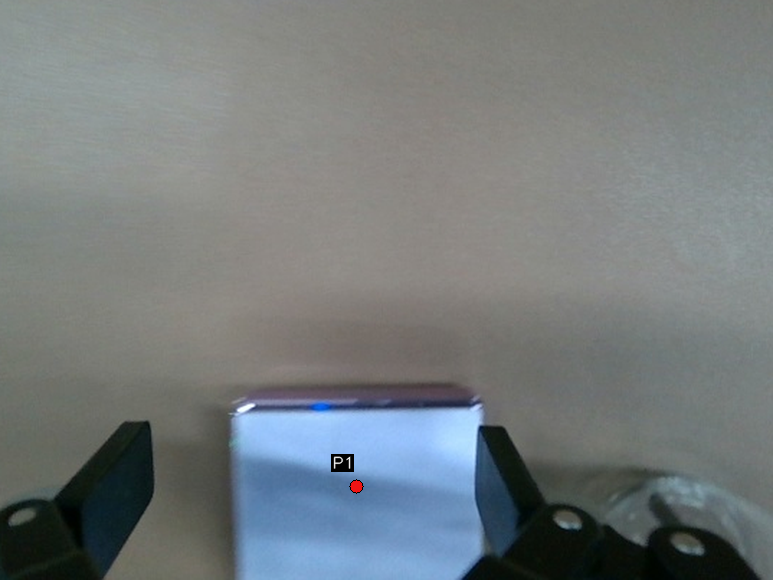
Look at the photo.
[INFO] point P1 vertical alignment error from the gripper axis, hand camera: Down 2.1 cm
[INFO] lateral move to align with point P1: Right 1.1 cm
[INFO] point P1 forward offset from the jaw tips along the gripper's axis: 1.0 cm
